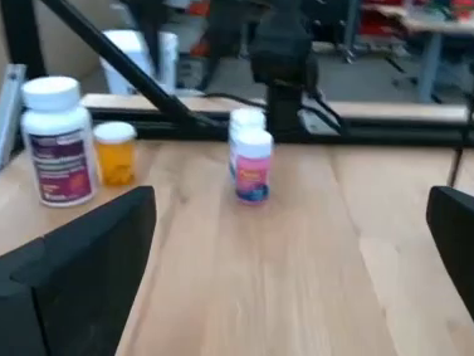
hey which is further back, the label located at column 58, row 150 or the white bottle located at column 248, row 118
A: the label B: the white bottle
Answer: B
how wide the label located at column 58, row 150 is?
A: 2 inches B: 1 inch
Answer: A
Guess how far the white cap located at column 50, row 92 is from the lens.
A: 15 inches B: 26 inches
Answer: A
